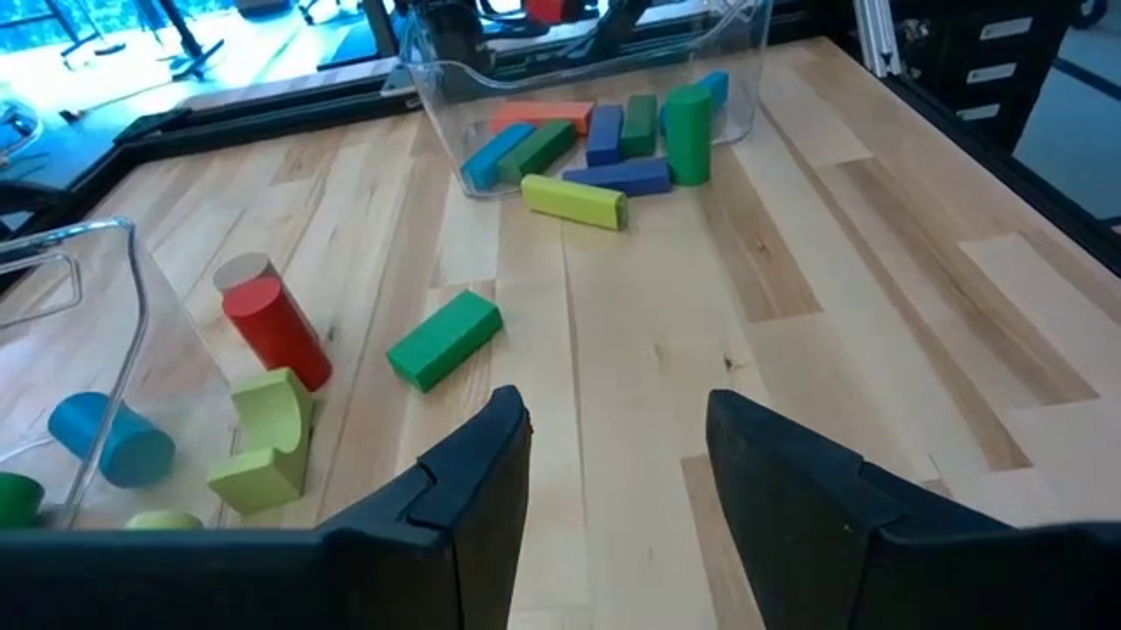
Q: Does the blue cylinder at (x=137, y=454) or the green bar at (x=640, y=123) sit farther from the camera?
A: the green bar
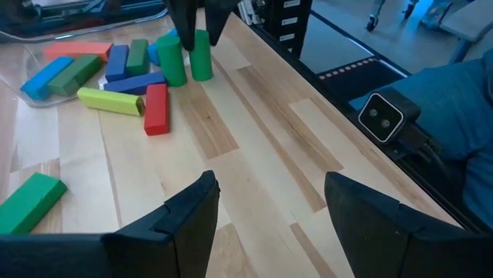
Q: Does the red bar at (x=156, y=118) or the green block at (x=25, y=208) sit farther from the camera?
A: the red bar
